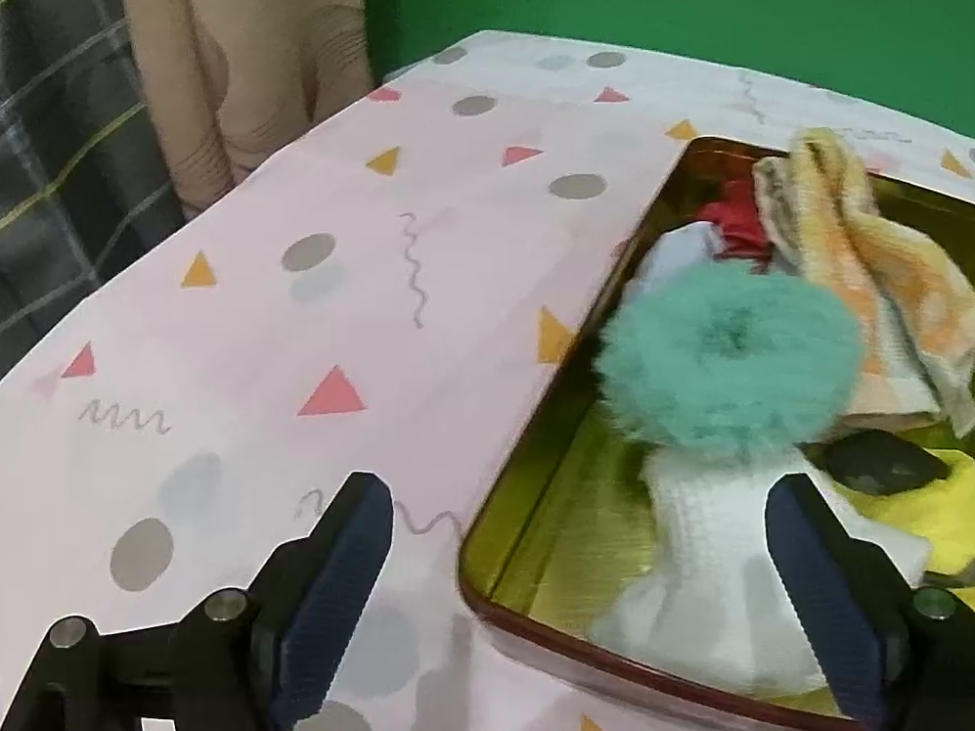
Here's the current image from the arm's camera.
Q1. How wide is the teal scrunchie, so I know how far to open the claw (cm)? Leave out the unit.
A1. 7.8

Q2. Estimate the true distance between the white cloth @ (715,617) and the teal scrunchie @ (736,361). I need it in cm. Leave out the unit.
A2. 7.1

